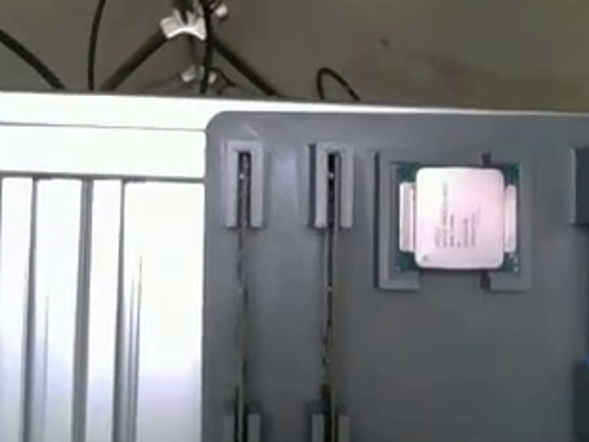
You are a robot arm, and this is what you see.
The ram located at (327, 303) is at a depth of 0.324 meters.
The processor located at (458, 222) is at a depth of 0.317 meters.
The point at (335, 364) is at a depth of 0.326 meters.
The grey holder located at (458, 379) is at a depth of 0.332 meters.
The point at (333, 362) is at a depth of 0.326 meters.
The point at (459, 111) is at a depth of 0.334 meters.
